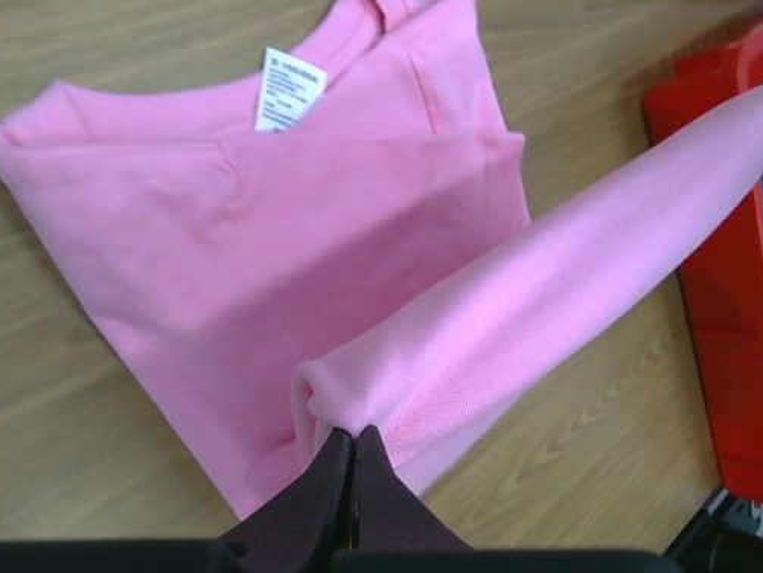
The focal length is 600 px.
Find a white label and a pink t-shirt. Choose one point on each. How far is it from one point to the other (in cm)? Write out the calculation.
White label: pixel (293, 83), depth ~ 27.9 cm
Pink t-shirt: pixel (229, 253), depth ~ 27.0 cm
Difference in the image plane ~ 8.6 cm
Depth difference = 27.9 - 27.0 = 0.9 cm
Straight-line distance = sqrt(difference in the image plane**2 + depth difference**2) = sqrt(8.6**2 + 0.9**2) = 8.6 cm
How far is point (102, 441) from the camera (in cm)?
24.6
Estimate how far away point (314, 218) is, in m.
0.29
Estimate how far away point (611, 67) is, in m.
0.43
